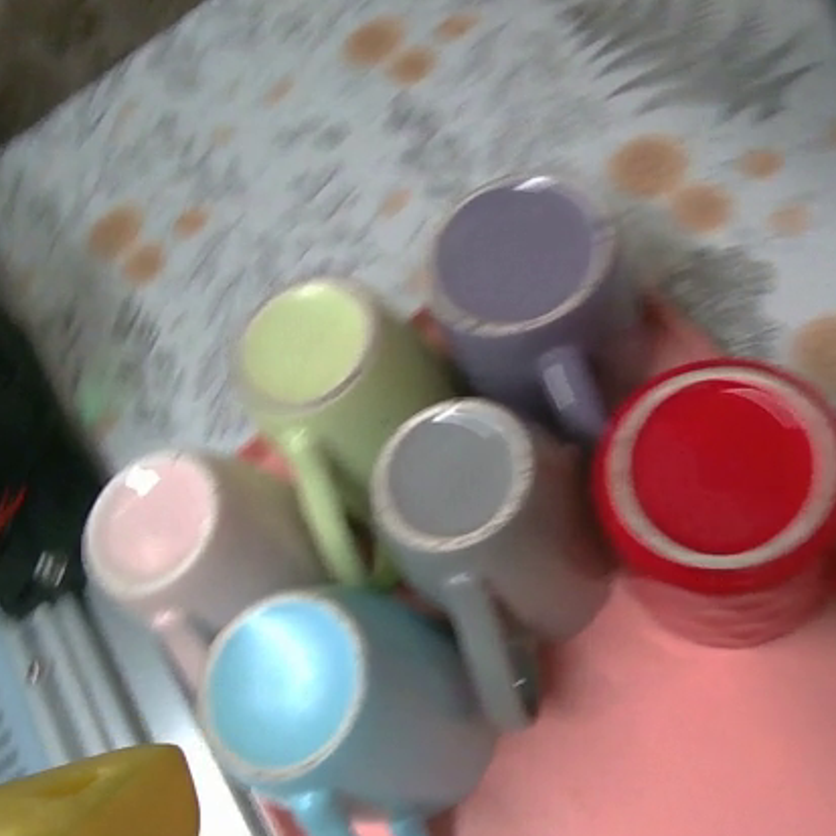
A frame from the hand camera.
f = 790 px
**Question:** Suppose the robot is aiming for the red mug at pixel 735,513 but is positioned above the pink mug at pixel 195,537 by mistake. To fix this, should it move left or right?
**Answer:** Right

**Question:** If a crop box centered on the red mug at pixel 735,513 were slid until it was centered on the pink mug at pixel 195,537, would it slide left or right?
**Answer:** Left

